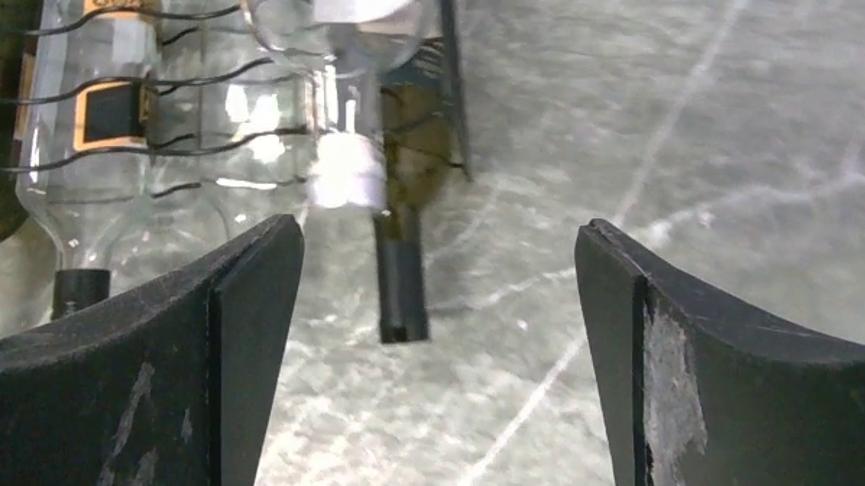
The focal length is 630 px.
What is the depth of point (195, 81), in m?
0.457
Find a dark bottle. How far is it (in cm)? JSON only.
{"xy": [418, 142], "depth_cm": 36.8}
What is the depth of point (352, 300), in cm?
41.3
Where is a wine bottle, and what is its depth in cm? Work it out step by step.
Pixel: (83, 197)
Opposite edges: (24, 115), (146, 124)
Span in pixels = √((146 - 24)² + (124 - 115)²) = 122 px
Actual span ≈ 6.8 cm
Distance from the camera = focal length × actual span / span in pixels = 630 × 6.8 / 122 = 35.1 cm
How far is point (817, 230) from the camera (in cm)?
41.4
